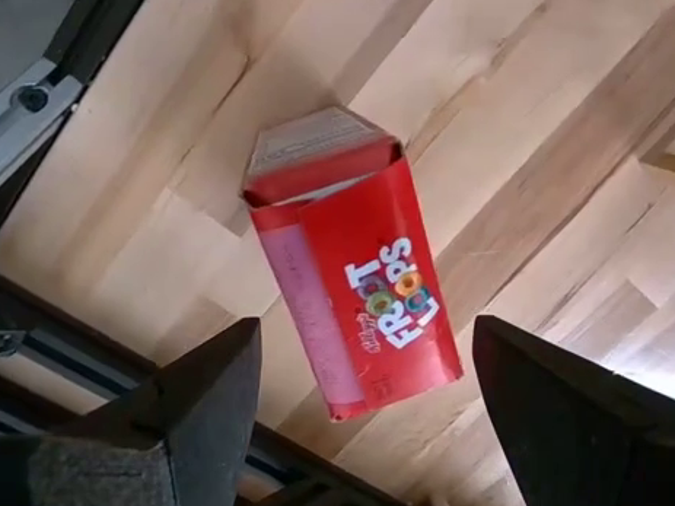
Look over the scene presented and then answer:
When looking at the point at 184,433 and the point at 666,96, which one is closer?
the point at 184,433

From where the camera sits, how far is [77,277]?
23.6 centimetres

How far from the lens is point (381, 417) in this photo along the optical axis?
0.289m

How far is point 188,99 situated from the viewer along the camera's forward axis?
0.211m

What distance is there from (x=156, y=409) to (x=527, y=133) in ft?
0.733

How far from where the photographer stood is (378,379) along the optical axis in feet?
0.418

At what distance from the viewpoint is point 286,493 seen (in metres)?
0.247

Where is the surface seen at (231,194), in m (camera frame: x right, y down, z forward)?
(-0.052, -0.028, 0.229)

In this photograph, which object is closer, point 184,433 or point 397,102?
point 184,433

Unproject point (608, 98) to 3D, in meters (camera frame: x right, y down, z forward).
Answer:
(0.133, -0.076, 0.233)

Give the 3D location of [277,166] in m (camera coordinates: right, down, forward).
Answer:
(-0.014, -0.021, 0.113)

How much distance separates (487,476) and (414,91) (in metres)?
0.253

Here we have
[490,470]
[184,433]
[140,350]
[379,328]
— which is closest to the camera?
[184,433]

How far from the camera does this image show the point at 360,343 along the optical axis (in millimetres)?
122

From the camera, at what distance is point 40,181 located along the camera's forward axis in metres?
0.217

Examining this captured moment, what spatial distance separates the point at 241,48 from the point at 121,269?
123mm

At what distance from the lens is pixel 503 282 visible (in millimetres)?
264

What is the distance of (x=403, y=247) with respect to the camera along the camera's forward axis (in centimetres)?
11.5

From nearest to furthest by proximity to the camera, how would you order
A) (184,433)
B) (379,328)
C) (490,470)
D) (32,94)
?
(184,433) < (379,328) < (32,94) < (490,470)

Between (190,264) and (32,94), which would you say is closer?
(32,94)

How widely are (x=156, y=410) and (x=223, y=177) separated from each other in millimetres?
176

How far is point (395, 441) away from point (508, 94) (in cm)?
21.1

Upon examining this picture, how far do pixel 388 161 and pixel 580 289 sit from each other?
0.690 feet
